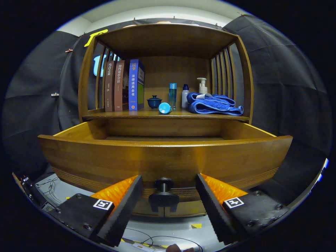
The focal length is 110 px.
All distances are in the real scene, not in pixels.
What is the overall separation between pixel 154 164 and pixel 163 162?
1.2 cm

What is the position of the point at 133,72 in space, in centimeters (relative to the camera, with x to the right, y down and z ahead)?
(-14.9, -26.2, 42.8)

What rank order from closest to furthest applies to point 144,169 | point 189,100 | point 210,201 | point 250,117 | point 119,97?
point 210,201, point 144,169, point 250,117, point 189,100, point 119,97

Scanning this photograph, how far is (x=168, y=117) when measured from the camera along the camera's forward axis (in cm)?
29.4

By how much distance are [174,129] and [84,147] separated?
329mm

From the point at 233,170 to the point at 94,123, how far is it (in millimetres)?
398

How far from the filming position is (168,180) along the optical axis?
141 mm

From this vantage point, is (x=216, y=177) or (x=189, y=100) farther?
(x=189, y=100)

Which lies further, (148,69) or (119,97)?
(148,69)

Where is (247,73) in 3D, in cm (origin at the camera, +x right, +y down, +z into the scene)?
(24.6, -19.2, 25.6)

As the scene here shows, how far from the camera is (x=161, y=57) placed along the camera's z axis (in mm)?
558

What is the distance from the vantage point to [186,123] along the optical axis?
1.388 ft

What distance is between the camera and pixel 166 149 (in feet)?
0.44

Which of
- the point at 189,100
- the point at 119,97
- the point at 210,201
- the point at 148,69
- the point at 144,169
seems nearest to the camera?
the point at 210,201

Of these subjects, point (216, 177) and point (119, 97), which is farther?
point (119, 97)

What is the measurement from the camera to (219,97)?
0.35 meters

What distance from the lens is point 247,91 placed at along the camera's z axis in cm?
28.0

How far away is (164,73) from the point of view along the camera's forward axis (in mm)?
583

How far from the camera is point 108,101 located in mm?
427

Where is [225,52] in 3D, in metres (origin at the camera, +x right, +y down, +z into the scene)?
(0.257, -0.386, 0.365)

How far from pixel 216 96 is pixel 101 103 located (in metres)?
0.45

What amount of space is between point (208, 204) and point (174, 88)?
1.688ft

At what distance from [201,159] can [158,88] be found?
0.56 meters
